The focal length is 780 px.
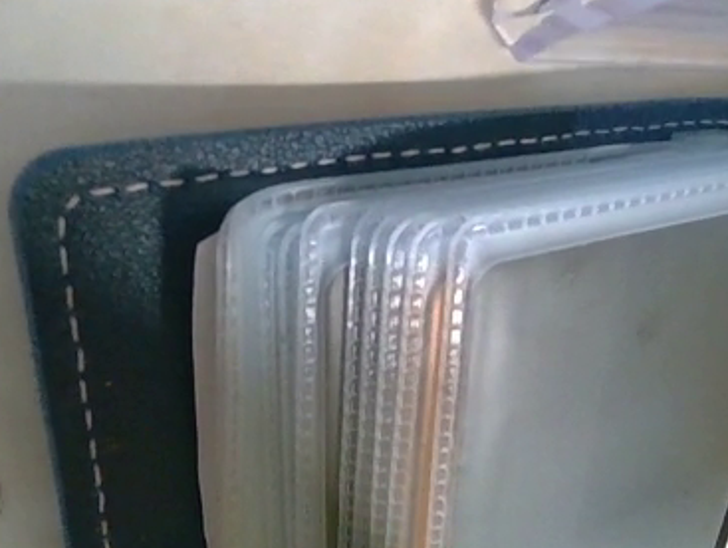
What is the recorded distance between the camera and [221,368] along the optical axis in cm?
7.5

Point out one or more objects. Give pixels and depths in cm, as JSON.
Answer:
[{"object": "card holder", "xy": [118, 415], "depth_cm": 7.5}]

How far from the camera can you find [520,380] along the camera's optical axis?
84 millimetres

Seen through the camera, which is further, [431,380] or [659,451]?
[659,451]

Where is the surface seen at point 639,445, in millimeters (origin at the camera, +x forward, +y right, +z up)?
(99, 36, -22)

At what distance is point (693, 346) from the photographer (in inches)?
3.85

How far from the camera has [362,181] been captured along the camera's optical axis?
0.08m

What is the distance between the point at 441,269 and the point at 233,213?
20 millimetres

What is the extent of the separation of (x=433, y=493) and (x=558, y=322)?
0.074ft

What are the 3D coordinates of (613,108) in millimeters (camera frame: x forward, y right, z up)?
(92, 29, 19)

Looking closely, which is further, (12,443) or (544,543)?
(544,543)

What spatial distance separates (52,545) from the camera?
0.08 metres

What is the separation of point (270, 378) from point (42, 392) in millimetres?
21

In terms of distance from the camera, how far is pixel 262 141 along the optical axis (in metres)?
0.07

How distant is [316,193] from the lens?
0.07m

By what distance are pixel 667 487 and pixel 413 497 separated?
0.04 m

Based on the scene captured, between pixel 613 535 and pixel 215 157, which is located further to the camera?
pixel 613 535

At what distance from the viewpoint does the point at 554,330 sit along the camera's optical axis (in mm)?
83
